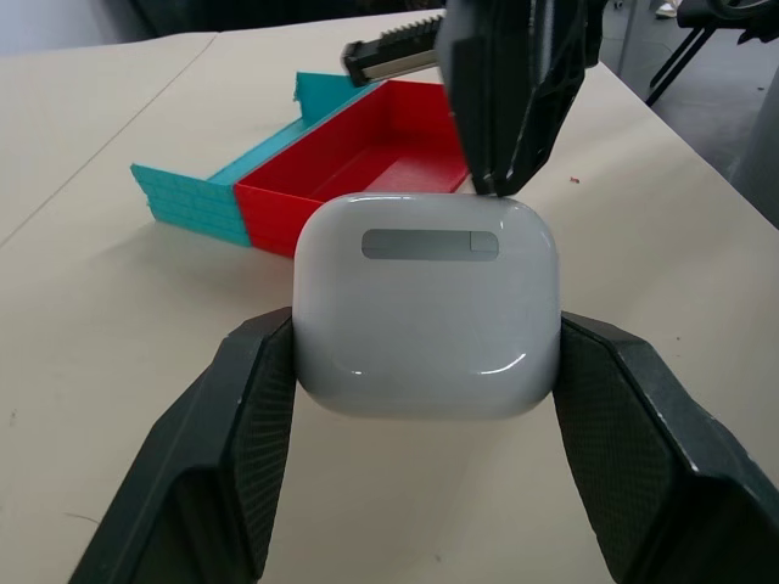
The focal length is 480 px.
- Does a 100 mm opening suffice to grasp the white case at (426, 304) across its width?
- Yep
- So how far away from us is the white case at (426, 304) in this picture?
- Roughly 8.9 cm.
